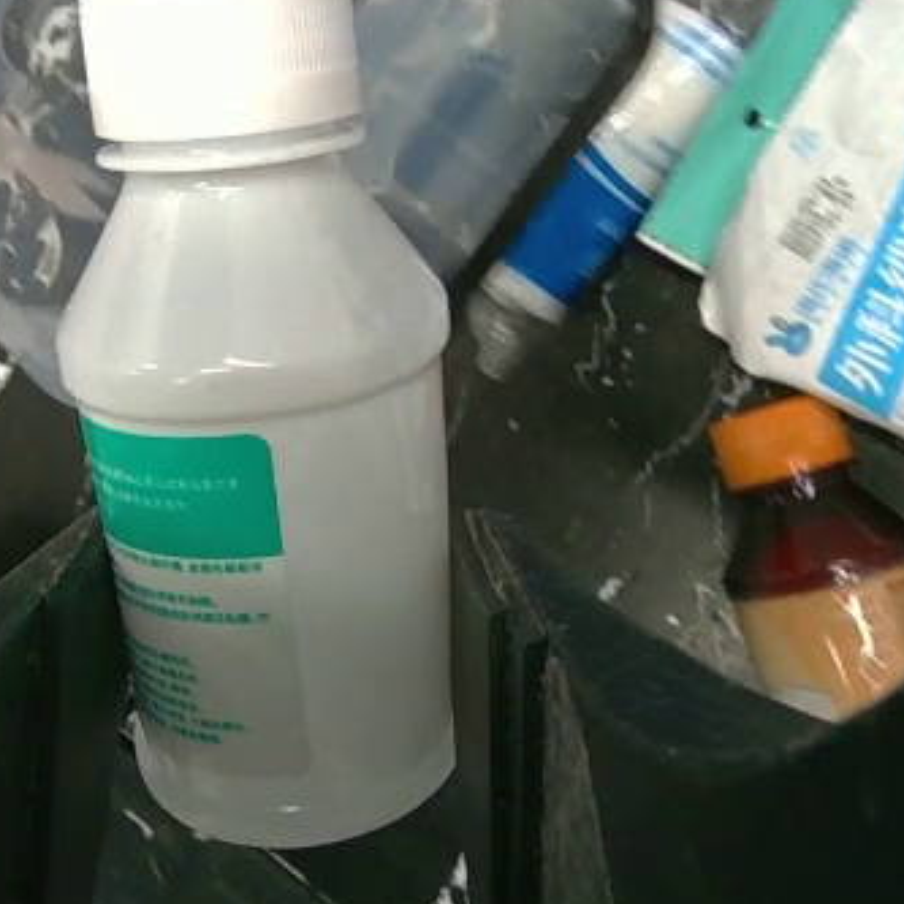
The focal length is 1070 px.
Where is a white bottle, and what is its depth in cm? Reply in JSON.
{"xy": [259, 346], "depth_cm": 10.6}
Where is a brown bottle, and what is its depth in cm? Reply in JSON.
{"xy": [815, 590], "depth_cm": 22.7}
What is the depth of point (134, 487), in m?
0.114
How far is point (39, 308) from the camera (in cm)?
38.3
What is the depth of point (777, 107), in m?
0.248
